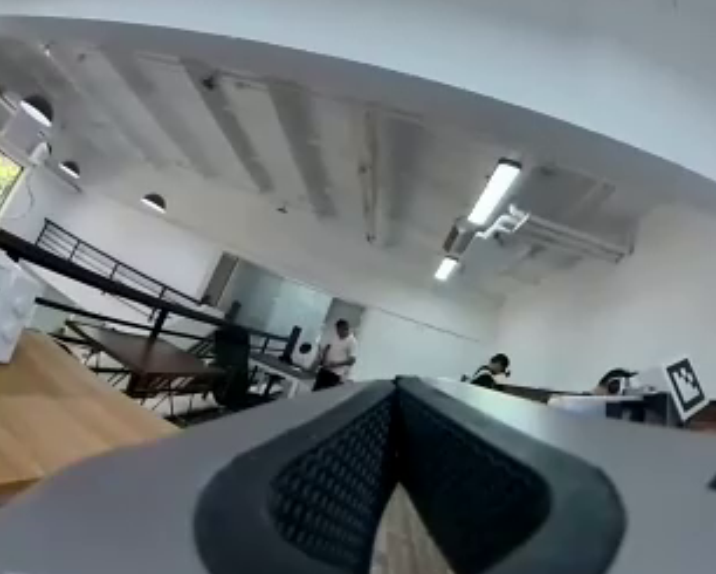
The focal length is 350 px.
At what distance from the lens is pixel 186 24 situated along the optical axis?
1228 millimetres

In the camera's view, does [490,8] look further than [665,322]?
No

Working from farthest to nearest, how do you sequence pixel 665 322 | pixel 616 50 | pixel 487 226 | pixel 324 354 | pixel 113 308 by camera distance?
pixel 113 308, pixel 324 354, pixel 487 226, pixel 665 322, pixel 616 50

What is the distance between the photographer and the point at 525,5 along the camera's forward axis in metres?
1.16

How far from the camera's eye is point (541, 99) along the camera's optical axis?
1049mm

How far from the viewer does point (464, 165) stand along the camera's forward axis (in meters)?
3.70

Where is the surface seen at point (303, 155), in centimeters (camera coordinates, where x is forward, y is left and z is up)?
(494.8, 83.8, 190.5)

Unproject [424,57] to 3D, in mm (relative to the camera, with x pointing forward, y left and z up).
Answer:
(1112, -243, 843)

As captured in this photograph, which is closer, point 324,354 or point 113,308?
point 324,354

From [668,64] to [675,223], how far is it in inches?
70.17

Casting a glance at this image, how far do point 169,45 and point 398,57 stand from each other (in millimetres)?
1150

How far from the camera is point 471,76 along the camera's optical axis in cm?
108.2

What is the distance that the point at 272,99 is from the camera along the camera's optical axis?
12.060ft

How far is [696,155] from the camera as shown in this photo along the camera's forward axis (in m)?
0.97

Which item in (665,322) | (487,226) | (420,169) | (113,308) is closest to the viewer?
(665,322)

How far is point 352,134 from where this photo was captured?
4151 millimetres

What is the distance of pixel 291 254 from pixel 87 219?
442.8 centimetres

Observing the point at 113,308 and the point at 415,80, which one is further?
the point at 113,308

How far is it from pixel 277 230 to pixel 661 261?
607.6cm

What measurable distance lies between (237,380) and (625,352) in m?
3.57

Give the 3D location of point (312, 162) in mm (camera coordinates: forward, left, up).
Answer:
(5195, 726, 1883)

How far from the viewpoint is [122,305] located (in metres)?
6.55

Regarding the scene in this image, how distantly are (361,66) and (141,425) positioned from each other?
4.570ft
